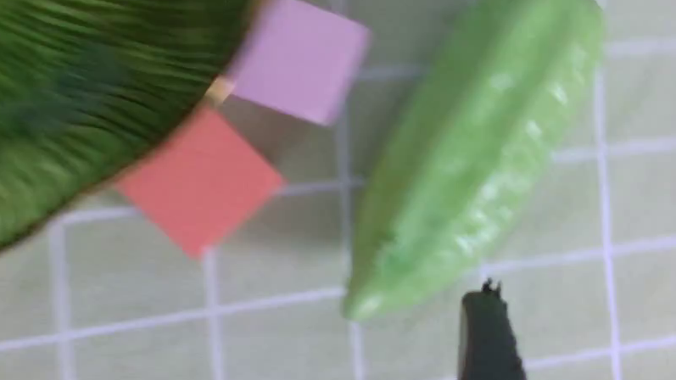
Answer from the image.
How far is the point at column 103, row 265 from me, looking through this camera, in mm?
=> 257 millimeters
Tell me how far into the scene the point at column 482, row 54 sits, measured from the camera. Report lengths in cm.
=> 23.6 centimeters
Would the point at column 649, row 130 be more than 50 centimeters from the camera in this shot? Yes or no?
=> No
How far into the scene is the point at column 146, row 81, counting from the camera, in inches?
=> 9.4 inches
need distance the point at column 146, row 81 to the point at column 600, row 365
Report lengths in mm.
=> 191 millimeters
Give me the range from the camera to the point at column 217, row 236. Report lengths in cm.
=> 22.7 centimeters
